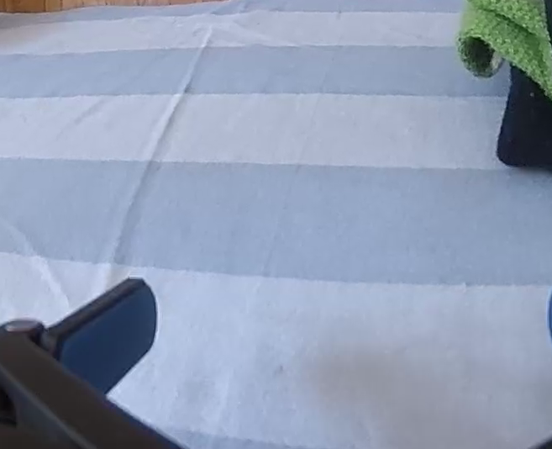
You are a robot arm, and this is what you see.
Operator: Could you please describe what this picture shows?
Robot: A blue-grey and white striped cloth is spread out flat, with a green textured cloth and a dark object at the upper right and part of a dark gripper at the lower left.
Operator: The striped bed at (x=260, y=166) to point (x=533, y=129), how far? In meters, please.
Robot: 0.112
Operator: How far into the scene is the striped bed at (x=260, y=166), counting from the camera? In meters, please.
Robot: 0.265
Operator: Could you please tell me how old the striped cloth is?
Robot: I'm sorry, but I can't tell the cloth's age from a photo.
